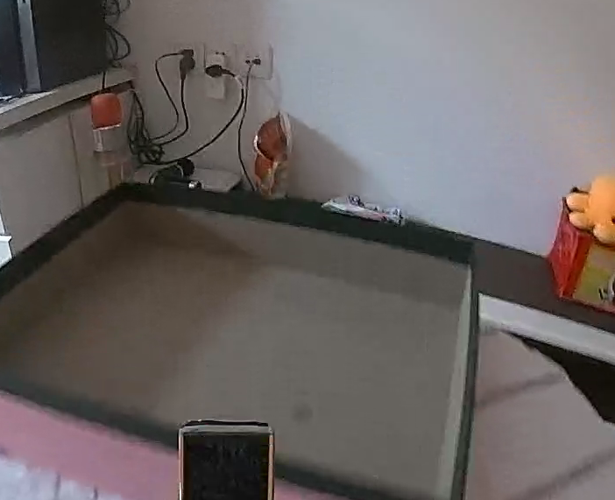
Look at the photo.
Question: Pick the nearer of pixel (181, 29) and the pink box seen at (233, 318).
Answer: pink box seen at (233, 318)

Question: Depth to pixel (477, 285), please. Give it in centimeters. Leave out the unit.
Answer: 32.7

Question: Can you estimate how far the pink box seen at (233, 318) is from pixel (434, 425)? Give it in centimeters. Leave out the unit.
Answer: 14.7

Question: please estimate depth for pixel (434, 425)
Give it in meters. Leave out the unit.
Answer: 0.277

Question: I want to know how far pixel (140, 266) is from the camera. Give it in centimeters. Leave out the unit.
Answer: 40.2

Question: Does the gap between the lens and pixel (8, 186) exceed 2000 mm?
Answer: no

